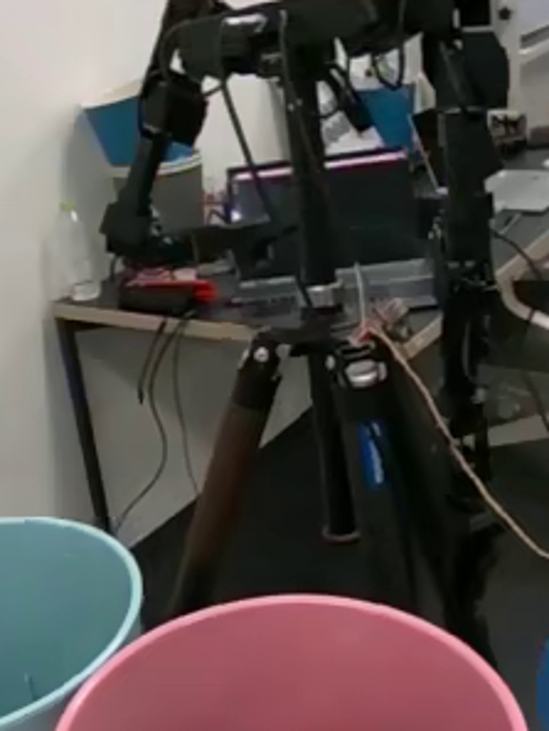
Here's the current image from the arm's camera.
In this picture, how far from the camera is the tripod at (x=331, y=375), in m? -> 0.896
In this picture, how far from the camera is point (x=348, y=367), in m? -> 0.873
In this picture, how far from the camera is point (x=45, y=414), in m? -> 2.038
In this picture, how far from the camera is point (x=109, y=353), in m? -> 2.168
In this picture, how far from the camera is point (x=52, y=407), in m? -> 2.050
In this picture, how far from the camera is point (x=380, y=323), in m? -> 0.826
